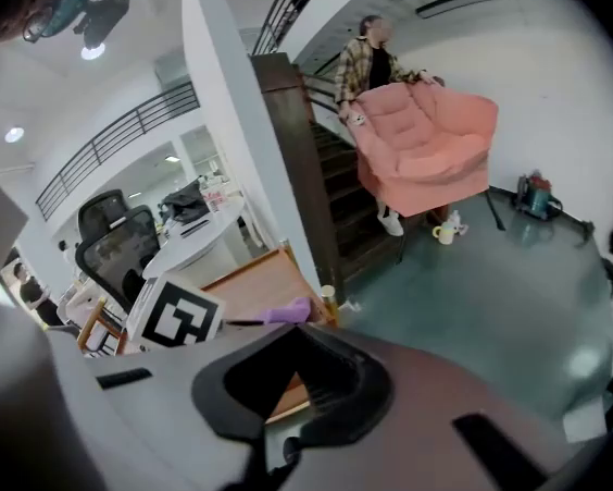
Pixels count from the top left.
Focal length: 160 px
Q: How far from the camera would you say point (273,94) is? In inches, please. No need to be exact. Leave out the unit.
A: 16
Q: Where in the image can you see any cloth?
A: (290,312)
